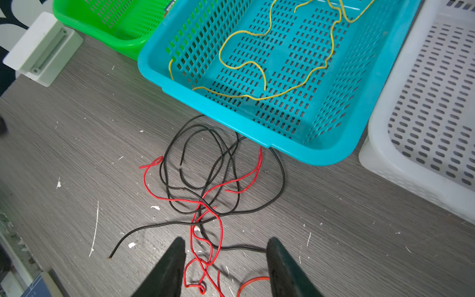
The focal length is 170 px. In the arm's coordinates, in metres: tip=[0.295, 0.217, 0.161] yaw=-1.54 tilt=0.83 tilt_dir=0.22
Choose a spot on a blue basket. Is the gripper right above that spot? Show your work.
Blue basket: at (309, 121)
Spot straight below the gripper: (250, 227)
Gap right in the picture: about 0.092 m
Gap up in the picture: about 0.137 m
Picture right, in the arm's axes = (cos(yaw), sin(yaw)) = (cos(-1.54), sin(-1.54)) = (0.031, -1.000)
Picture up, in the arm's axes = (-sin(yaw), cos(yaw)) = (1.000, 0.031)
Move = gap right * picture right + gap up * picture up = 0.092 * (0.031, -1.000) + 0.137 * (1.000, 0.031) = (0.140, -0.088) m
Goal = tip + move = (0.295, 0.217) + (0.140, -0.088) = (0.435, 0.129) m
Distance to move = sqrt(0.140^2 + (-0.088)^2) = 0.165 m
Lined up (within 0.02 m)? 0.165 >= 0.02, so no
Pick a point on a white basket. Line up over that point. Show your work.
White basket: at (418, 150)
Spot straight below the gripper: (250, 227)
Gap right in the picture: about 0.221 m
Gap up in the picture: about 0.091 m
Picture right, in the arm's axes = (cos(yaw), sin(yaw)) = (cos(-1.54), sin(-1.54)) = (0.031, -1.000)
Picture up, in the arm's axes = (-sin(yaw), cos(yaw)) = (1.000, 0.031)
Move = gap right * picture right + gap up * picture up = 0.221 * (0.031, -1.000) + 0.091 * (1.000, 0.031) = (0.098, -0.218) m
Goal = tip + move = (0.295, 0.217) + (0.098, -0.218) = (0.393, -0.001) m
Distance to move = sqrt(0.098^2 + (-0.218)^2) = 0.239 m
Lined up already (within 0.02 m)? 0.239 >= 0.02, so no
